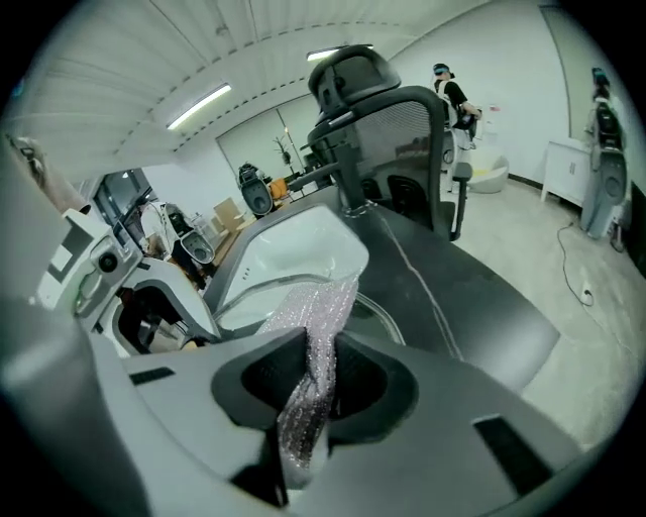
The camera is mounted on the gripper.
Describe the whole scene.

A wide fisheye view shows a gripper holding a shiny, sparkly strip of material over a dark tabletop with a white basin and a clear, rounded dish on it. A black office chair stands behind the table. Beyond it is a bright room with white walls, ceiling lights, a person wearing headgear, and several pieces of grey and white equipment.

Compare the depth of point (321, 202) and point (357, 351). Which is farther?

Point (321, 202).

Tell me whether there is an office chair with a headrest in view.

Yes, there is.

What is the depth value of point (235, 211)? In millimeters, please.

Depth: 3630 mm.

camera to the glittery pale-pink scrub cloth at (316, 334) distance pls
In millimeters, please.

It's about 93 mm away.

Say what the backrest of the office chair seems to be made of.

It seems to be made of dark mesh stretched over a plastic frame.

